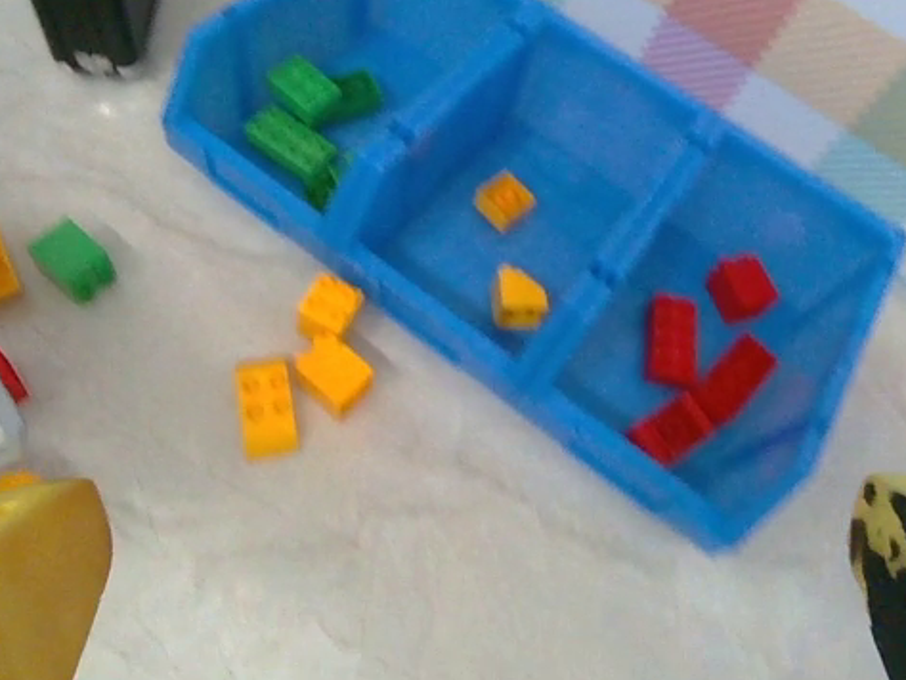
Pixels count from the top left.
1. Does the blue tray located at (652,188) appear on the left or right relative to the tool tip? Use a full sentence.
Horizontally, the blue tray located at (652,188) is offset from the gripper to the right.
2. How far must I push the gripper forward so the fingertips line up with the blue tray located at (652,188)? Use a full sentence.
The approach depth from the fingertips to the blue tray located at (652,188) is about 14.9in.
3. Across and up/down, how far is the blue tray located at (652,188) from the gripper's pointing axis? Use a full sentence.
The alignment correction needed for the blue tray located at (652,188) in the gripper's frame is 4.6in right and 4.5in down.
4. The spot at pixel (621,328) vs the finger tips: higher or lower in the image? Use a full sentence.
In the image, the spot at pixel (621,328) appears higher than the finger tips.
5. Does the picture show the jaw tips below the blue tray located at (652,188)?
Yes.
